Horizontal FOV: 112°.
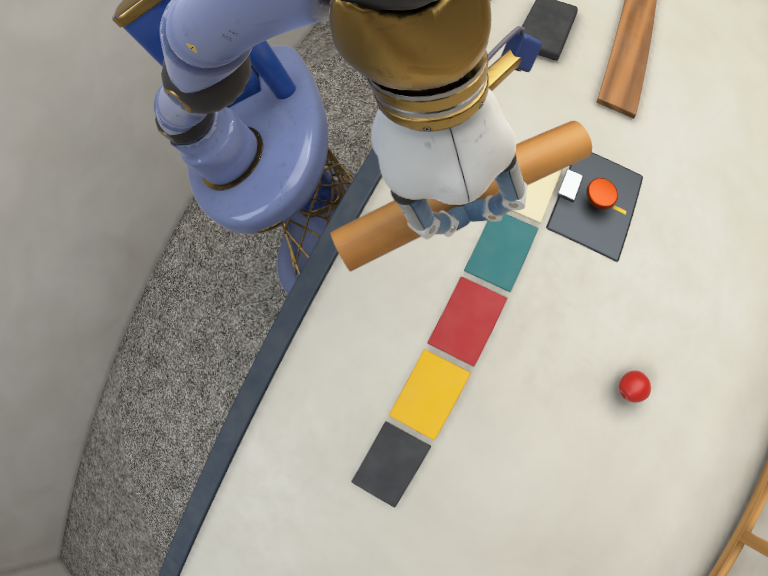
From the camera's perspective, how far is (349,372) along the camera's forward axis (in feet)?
2.235

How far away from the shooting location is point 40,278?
1292mm

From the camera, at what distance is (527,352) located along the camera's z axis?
2.033 feet

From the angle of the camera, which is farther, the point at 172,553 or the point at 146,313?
the point at 146,313

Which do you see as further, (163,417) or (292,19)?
(163,417)

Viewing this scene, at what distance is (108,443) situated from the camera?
176.5 cm

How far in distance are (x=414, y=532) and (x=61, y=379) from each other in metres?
2.000

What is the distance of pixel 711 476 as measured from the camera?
18.86 inches

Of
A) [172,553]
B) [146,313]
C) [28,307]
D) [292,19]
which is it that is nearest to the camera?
[292,19]

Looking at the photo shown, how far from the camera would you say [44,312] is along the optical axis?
136.2 cm

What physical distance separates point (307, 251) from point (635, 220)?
109.8cm

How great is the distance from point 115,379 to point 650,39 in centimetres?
271.7

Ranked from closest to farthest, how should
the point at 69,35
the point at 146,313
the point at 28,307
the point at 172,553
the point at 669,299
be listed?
the point at 669,299 < the point at 172,553 < the point at 69,35 < the point at 28,307 < the point at 146,313

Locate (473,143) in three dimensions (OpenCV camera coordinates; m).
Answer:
(0.047, -0.075, 0.192)

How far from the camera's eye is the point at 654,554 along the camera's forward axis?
1.549 ft

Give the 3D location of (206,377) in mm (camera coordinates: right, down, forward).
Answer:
(-837, 422, 1699)

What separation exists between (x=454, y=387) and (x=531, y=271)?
0.781 ft

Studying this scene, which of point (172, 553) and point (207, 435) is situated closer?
point (172, 553)

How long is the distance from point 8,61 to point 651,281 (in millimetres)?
1997

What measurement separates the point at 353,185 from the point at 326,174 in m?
0.593

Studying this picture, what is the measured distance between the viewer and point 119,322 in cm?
183.0

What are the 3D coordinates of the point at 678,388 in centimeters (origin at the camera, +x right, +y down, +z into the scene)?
(51.2, 17.5, 53.8)

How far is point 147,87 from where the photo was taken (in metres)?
1.403
